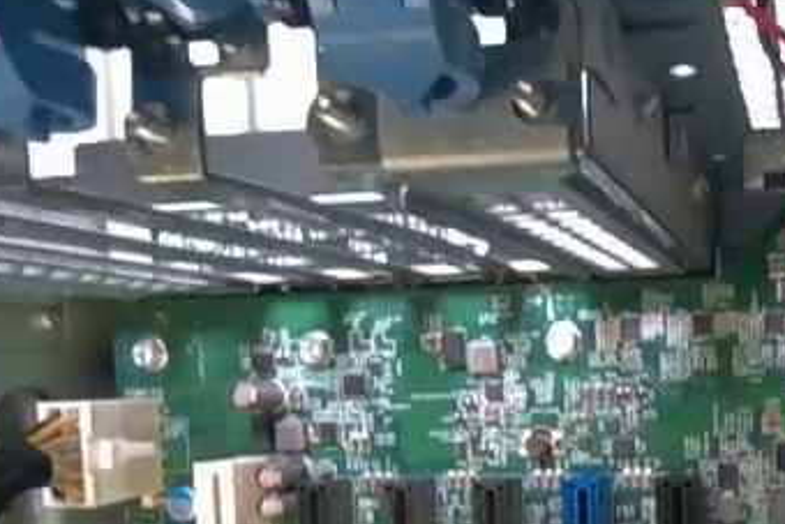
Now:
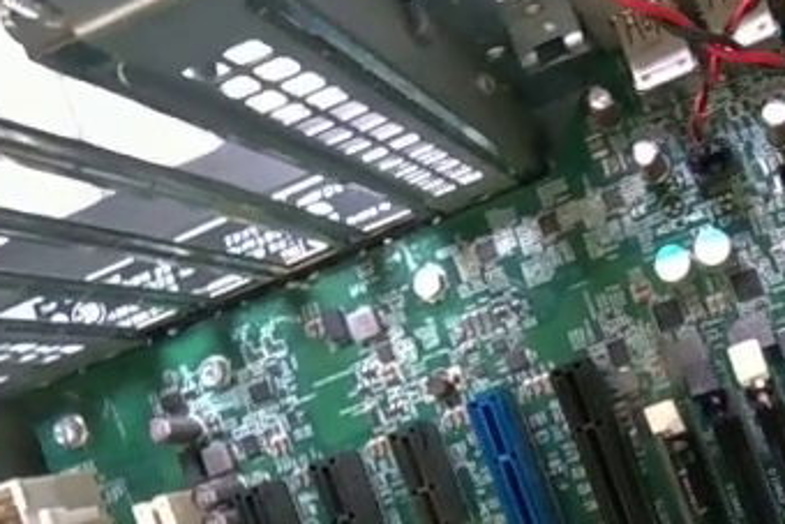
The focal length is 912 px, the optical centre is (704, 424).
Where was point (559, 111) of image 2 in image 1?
[752, 214]
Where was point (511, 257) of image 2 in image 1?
[653, 343]
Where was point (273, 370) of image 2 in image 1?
[375, 368]
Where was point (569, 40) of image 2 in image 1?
out of view
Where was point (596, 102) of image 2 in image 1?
out of view
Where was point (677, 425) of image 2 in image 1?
out of view
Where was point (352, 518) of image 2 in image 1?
out of view
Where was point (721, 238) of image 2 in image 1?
out of view
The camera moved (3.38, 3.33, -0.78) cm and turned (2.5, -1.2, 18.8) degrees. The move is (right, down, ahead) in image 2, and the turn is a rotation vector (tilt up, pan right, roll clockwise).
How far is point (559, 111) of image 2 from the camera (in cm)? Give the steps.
Match in image 1: (752, 214)
Lens distortion: small
With the camera's turn undone = (752, 214) rotated by (-2.5, 1.2, -18.8) degrees = (707, 247)
Disparity in x = 707 - 559 = 148 px
Pixels from centre = 707 - 704 = 3 px
Depth = (focal length × move right - pixels from centre × move ahead) / disparity = (912 × 3.38 - 3 × (-0.78)) / 148 = (3082.56 - (-2.34)) / 148 = 3084.9 / 148 = 20.8 cm
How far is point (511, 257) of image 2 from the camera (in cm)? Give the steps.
Match in image 1: (653, 343)
Lens distortion: small
With the camera's turn undone = (653, 343) rotated by (-2.5, 1.2, -18.8) degrees = (655, 400)
Disparity in x = 655 - 511 = 144 px
Pixels from centre = 655 - 704 = -49 px
Depth = (focal length × move right - pixels from centre × move ahead) / disparity = (912 × 3.38 - (-49) × (-0.78)) / 144 = (3082.56 - 38.22) / 144 = 3044.34 / 144 = 21.1 cm
